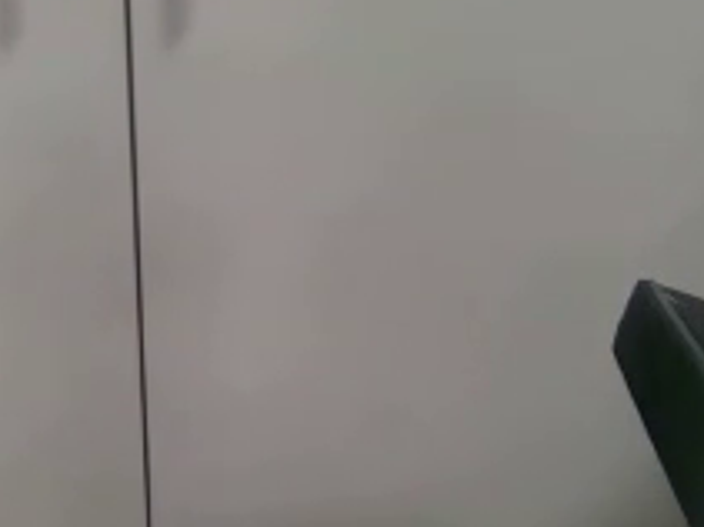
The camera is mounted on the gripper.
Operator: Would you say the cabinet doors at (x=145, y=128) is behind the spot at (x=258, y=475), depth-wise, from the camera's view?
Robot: no
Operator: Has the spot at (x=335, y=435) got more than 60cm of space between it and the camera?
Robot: yes
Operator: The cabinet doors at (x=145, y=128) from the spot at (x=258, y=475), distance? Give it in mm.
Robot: The distance is about 281mm.
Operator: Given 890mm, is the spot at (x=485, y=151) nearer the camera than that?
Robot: yes
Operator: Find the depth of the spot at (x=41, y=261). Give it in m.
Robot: Depth: 0.608m.
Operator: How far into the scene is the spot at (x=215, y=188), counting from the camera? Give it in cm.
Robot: About 60.1cm.
